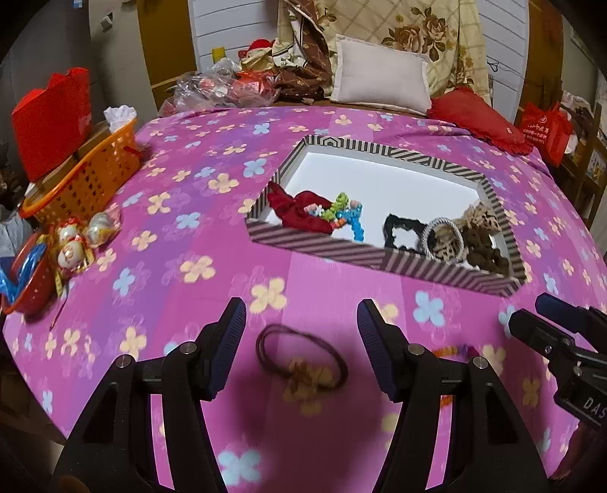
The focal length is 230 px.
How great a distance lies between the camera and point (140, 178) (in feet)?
1.298

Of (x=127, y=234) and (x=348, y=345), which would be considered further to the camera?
(x=127, y=234)

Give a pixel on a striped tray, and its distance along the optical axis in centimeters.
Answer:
[379, 261], 22.1 centimeters

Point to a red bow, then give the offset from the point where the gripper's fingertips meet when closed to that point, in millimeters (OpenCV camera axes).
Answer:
[299,212], offset (-1, -71, 106)

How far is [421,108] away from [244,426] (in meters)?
1.003

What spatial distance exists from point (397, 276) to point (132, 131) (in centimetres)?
55.6

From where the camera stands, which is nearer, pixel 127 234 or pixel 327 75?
pixel 127 234

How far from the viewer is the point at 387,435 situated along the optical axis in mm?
130

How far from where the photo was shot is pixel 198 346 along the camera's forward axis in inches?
3.01

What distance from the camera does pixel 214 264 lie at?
0.809 ft

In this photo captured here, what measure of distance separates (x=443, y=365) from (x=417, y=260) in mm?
149

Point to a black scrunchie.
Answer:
(402, 231)

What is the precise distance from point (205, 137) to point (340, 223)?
1.404ft

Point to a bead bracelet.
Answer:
(349,215)

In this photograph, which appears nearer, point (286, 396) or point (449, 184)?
point (286, 396)

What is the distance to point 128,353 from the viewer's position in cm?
17.5

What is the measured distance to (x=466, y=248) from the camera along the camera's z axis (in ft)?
0.728

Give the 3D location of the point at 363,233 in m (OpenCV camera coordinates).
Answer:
(0.073, -0.017, 0.265)

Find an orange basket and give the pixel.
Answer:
(87, 178)

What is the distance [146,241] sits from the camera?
27.6 centimetres

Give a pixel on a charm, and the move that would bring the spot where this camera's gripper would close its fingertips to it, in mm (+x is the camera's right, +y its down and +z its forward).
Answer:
(303, 364), offset (3, 61, 45)

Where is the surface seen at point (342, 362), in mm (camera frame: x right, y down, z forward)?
(34, 95, 176)

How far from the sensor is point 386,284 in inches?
8.75
